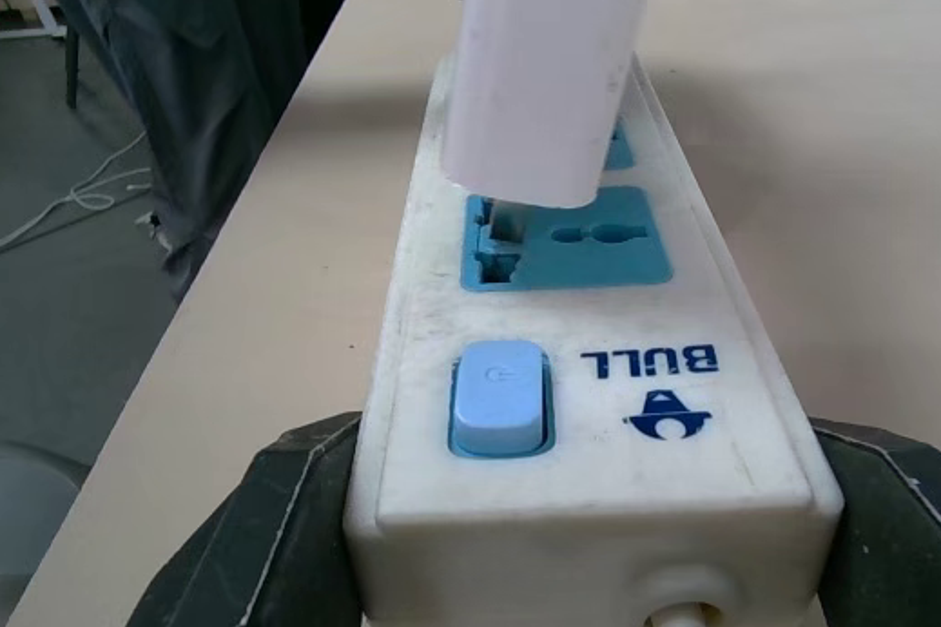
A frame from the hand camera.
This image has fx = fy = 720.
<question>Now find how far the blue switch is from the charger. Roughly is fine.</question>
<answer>4cm.</answer>
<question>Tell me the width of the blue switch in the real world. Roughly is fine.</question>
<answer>1cm.</answer>
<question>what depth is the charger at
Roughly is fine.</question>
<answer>8cm.</answer>
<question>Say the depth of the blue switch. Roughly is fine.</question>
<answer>8cm.</answer>
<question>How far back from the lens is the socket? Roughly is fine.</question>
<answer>12cm.</answer>
